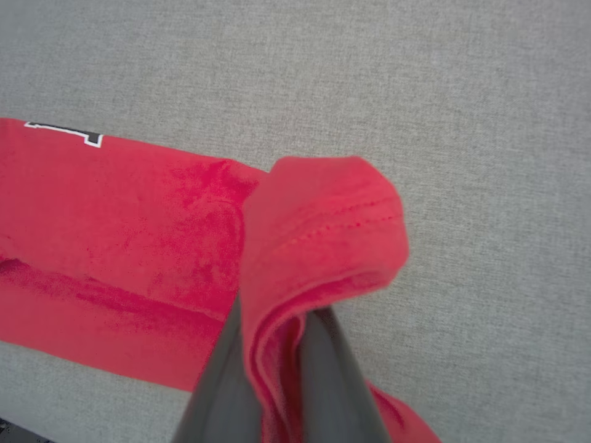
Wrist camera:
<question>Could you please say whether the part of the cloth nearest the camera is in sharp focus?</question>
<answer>No, the part nearest the camera looks blurry.</answer>
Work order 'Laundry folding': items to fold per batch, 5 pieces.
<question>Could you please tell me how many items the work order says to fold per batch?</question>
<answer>The work order says to fold 5 pieces per batch.</answer>
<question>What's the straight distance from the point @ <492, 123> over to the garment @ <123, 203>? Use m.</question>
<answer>0.209</answer>
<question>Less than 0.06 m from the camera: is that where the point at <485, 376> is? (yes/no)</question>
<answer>No.</answer>
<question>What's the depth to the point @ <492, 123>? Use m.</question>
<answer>0.169</answer>
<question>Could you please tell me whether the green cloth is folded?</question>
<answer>The cloth is red, not green.</answer>
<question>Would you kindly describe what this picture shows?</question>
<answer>A dark gripper is holding up part of a red cloth, with the rest of it lying on a grey, fabric-like surface.</answer>
